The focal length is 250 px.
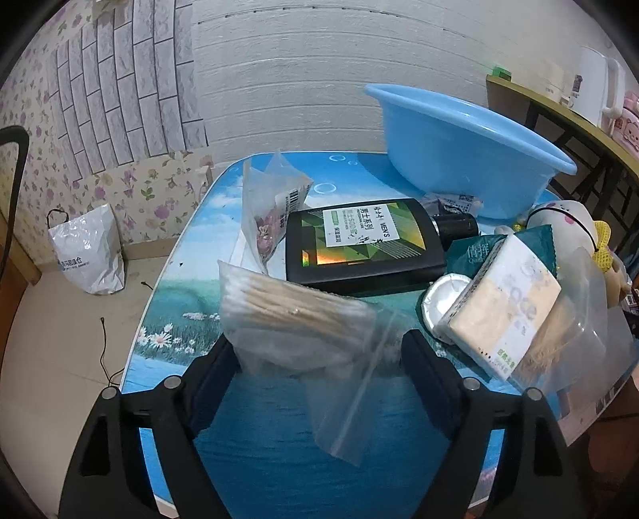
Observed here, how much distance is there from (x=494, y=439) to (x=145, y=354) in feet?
0.688

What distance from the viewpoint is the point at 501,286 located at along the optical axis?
0.100m

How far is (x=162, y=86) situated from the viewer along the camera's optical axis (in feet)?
1.455

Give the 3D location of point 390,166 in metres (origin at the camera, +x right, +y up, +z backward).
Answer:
(0.086, 0.124, -0.278)

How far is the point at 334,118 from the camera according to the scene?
621 mm

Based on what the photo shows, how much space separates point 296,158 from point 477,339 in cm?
28.3

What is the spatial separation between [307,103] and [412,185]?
514mm

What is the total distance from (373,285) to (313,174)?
0.170 meters

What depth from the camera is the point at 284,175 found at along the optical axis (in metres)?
0.165

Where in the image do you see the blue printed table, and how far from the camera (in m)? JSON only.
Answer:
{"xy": [264, 451], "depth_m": 0.089}

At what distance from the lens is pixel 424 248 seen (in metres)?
0.134

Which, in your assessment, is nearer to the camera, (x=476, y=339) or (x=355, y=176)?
(x=476, y=339)

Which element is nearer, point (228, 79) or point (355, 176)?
point (355, 176)

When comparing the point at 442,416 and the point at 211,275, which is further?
the point at 211,275

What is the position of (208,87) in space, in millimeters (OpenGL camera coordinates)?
(-309, 495, -488)

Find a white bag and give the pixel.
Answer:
[87,251]

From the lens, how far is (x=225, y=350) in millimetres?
94

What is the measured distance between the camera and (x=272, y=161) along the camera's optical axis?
0.571 ft

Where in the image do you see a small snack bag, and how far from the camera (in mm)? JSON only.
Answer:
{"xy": [272, 215], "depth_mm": 157}

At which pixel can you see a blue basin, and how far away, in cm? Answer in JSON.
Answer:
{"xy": [459, 139], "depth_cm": 15.0}

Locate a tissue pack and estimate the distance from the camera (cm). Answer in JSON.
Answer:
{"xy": [507, 300], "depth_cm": 9.7}

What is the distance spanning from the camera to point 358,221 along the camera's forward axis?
155 mm
